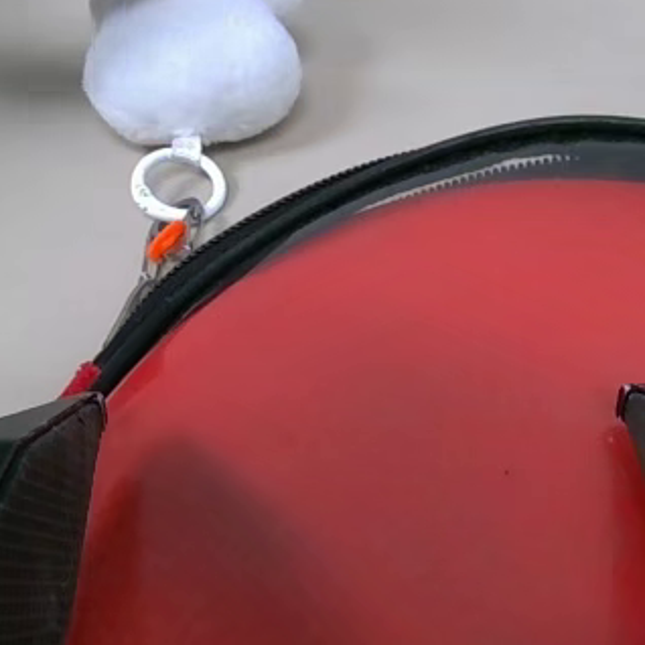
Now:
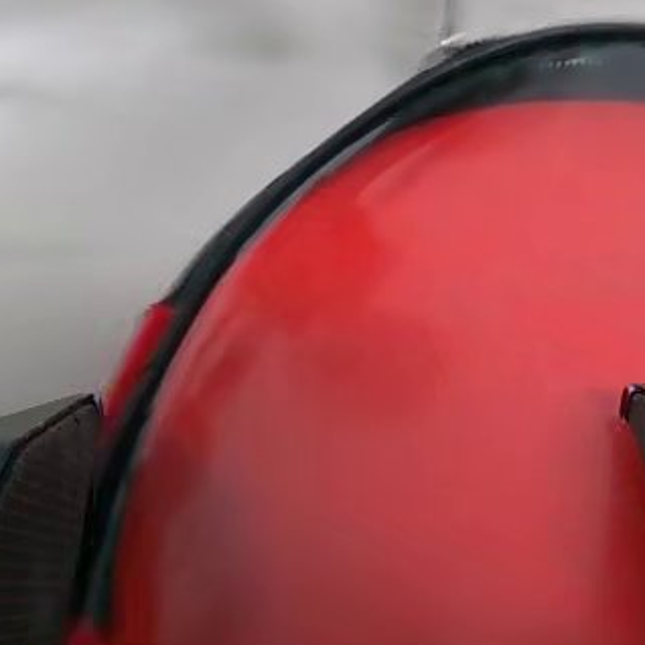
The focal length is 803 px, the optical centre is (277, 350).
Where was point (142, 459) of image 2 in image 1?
moved
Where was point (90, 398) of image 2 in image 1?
on the gripper
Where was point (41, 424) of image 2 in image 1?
on the gripper
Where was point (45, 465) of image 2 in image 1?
on the gripper
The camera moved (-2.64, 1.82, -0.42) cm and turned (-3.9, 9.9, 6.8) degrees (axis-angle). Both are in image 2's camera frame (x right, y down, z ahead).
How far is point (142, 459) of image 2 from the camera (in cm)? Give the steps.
In image 1: it moved, so can't triangulate
Depth by eye ~ 10.1 cm
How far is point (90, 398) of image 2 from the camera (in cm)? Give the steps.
In image 1: it moves with the camera, so can't triangulate
Depth by eye ~ 10.0 cm
